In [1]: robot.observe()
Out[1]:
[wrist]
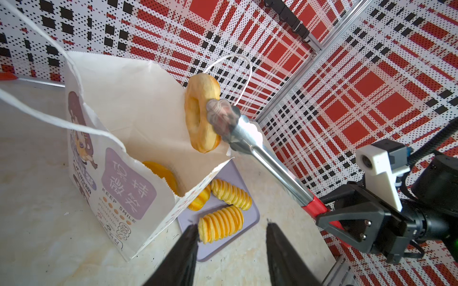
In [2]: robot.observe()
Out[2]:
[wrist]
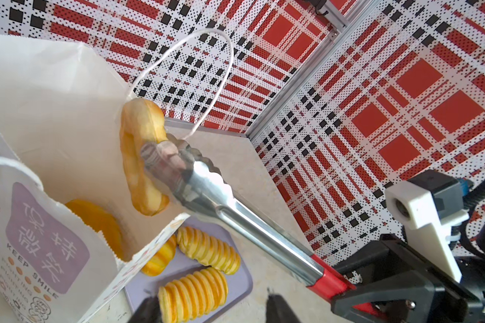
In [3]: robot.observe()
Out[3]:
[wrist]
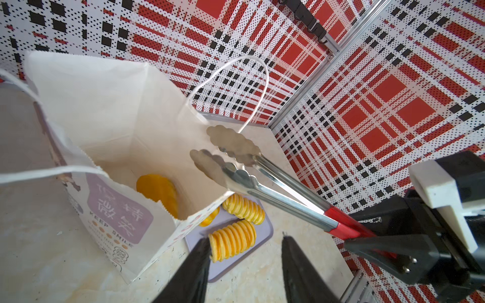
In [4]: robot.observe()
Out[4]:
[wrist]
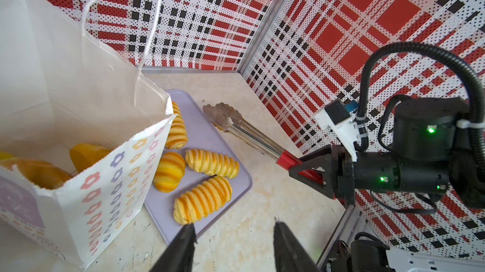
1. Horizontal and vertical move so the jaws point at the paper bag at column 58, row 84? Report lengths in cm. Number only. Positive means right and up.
-25, 3
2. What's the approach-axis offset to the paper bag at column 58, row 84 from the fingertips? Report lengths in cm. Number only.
20
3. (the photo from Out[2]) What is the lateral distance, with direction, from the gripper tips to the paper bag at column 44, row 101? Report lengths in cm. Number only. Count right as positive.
-19
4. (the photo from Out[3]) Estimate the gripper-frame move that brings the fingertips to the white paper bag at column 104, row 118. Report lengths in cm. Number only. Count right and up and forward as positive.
-22, 1, 20
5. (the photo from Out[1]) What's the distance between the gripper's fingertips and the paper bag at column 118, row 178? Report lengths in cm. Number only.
16
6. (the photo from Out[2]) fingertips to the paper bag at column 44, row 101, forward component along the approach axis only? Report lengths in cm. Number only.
24
